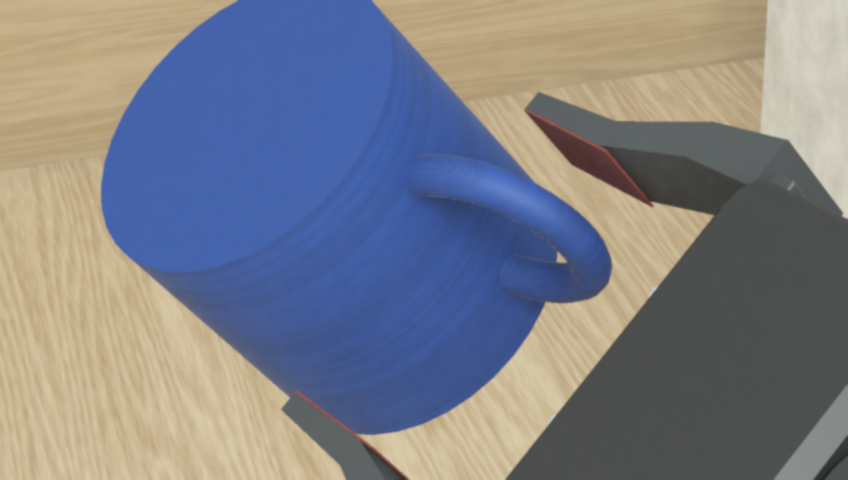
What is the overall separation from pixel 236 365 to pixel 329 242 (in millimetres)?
2237

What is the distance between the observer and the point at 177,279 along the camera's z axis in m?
0.56

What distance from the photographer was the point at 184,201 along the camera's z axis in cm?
57.1

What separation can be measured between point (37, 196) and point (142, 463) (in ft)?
2.42

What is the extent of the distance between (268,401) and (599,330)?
418 millimetres

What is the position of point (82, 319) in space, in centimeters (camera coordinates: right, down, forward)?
(-40.9, 9.5, 288.4)

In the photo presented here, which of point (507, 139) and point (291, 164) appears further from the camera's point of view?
point (507, 139)

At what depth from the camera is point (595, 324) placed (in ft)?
9.39

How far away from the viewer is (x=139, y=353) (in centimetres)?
280.4

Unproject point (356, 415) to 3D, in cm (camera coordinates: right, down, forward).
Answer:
(-1.7, 4.4, 60.2)

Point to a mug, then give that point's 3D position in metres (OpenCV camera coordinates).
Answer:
(339, 212), at (-0.019, -0.006, 0.549)

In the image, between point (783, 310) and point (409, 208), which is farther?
point (409, 208)

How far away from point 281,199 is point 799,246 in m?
0.13

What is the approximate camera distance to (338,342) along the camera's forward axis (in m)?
0.57

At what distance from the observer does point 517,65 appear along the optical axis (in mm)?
3518

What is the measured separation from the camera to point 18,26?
3219 mm

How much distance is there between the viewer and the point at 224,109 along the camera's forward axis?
22.93 inches

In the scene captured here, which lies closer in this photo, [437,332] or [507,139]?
[437,332]
